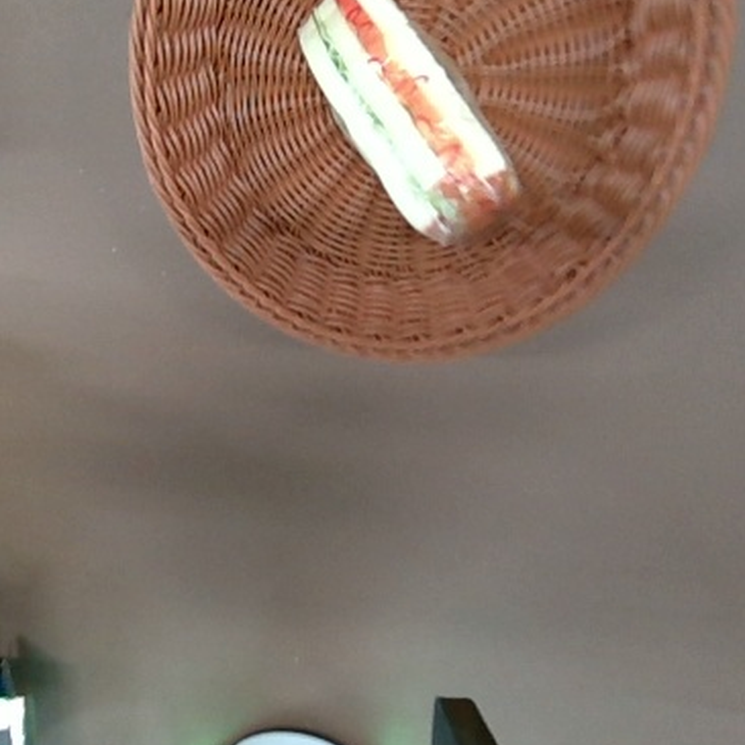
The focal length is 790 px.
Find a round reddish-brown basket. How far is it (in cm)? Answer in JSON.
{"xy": [280, 262], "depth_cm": 47.8}
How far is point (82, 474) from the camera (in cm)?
61.4
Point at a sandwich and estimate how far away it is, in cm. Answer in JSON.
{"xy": [407, 105], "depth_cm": 36.5}
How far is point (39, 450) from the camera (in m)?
0.612
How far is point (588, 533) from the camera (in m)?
0.546
